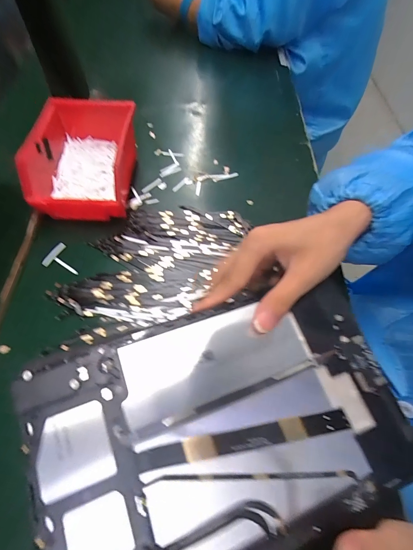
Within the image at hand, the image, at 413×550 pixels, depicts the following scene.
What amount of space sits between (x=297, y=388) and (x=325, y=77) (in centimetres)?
73.9

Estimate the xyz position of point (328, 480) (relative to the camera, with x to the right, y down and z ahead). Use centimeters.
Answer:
(7.8, 13.1, 19.0)

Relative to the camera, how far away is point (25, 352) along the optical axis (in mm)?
277

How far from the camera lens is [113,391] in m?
0.195

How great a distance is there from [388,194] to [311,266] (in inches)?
3.70

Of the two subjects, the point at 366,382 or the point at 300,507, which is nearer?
the point at 300,507

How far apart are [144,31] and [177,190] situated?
53.8 cm

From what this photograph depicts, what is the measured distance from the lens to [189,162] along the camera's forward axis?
42.7 cm

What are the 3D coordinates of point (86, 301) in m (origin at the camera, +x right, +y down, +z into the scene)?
(-0.121, 0.027, 0.305)

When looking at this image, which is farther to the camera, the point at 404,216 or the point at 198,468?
the point at 404,216

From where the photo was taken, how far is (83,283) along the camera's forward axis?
0.316m

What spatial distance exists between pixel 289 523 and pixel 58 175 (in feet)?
1.329

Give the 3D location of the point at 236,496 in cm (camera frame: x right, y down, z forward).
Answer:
(1.8, 13.4, 18.1)

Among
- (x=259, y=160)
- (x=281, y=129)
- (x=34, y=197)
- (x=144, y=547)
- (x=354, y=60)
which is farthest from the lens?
(x=354, y=60)

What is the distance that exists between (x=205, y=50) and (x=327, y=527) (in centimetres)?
78.2

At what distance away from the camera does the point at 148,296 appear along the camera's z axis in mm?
312

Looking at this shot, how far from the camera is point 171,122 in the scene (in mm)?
477

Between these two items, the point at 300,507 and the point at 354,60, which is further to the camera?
the point at 354,60

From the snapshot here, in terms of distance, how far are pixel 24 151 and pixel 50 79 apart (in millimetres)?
201

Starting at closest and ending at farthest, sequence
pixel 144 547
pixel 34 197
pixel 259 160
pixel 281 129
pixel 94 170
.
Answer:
pixel 144 547
pixel 34 197
pixel 94 170
pixel 259 160
pixel 281 129

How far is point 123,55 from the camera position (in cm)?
64.4

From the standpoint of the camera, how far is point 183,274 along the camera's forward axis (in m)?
0.328

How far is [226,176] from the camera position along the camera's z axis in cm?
41.4
